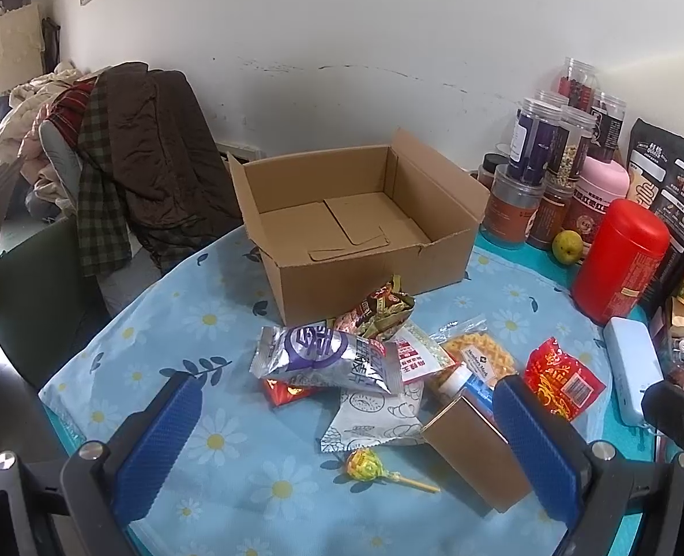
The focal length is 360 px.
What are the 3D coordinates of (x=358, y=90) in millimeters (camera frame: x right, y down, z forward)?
(37, -426, 728)

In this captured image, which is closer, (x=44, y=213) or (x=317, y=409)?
(x=317, y=409)

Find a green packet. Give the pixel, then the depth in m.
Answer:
[383, 309], 0.308 m

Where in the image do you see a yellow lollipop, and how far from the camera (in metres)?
(365,465), 0.245 metres

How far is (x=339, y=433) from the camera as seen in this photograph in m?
0.264

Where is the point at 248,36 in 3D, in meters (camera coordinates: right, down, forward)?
(-0.259, -0.666, 0.790)

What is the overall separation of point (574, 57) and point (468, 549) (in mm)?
710

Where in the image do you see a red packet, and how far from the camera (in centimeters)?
(562,381), 28.6 centimeters

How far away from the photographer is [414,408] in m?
0.275

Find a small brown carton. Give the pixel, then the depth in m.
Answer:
(478, 453), 0.225 m

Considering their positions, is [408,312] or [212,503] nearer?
[212,503]

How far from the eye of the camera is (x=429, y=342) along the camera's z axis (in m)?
0.315

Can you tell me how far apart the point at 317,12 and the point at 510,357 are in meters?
0.804

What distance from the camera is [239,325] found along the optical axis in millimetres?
359

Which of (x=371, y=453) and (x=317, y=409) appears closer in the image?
(x=371, y=453)

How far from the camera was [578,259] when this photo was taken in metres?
0.464

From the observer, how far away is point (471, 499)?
0.236 metres

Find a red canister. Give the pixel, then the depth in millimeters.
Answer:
(619, 260), 333 millimeters

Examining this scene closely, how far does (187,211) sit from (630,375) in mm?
985

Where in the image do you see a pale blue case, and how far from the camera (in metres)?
(631,372), 0.293 metres

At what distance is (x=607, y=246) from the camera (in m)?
0.349

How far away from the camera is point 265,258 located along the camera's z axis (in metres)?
0.394

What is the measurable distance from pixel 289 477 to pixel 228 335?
0.157m
